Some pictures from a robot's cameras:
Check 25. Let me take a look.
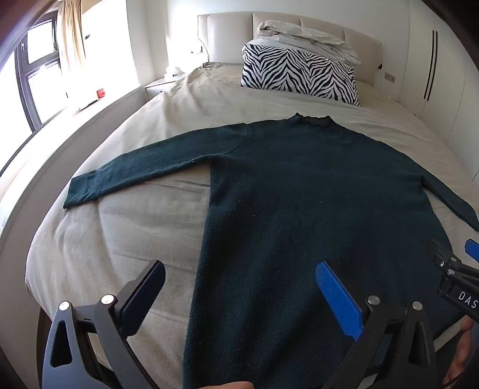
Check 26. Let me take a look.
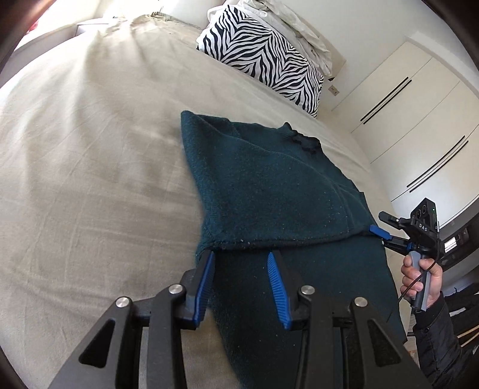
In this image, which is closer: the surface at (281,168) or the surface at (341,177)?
The surface at (281,168)
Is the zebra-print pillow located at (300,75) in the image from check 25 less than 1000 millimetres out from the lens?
Yes
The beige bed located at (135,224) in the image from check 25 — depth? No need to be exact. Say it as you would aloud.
Two hundred thirty millimetres
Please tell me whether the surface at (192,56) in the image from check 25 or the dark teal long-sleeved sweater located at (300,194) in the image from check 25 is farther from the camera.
The surface at (192,56) in the image from check 25
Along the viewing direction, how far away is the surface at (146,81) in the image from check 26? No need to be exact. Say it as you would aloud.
One hundred eighty-nine millimetres
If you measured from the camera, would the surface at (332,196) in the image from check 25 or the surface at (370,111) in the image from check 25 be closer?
The surface at (332,196) in the image from check 25
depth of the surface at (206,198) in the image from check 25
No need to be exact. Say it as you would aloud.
Two hundred sixty-two millimetres
